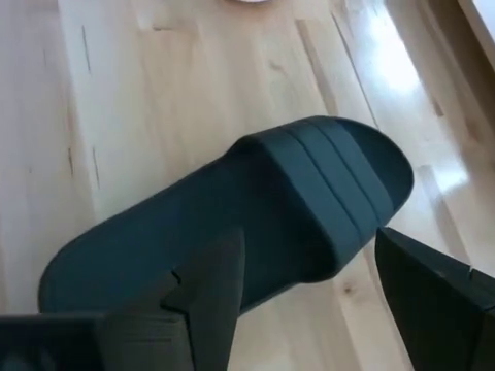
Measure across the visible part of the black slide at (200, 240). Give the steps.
Physical span ~ 23.6 cm
Edge pixels: (39, 305), (406, 159)
Span in the image = sqrt((406 - 39)**2 + (305 - 159)**2) = 395 px
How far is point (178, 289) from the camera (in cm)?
6.7
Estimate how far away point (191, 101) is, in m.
0.23
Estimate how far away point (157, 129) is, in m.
0.22
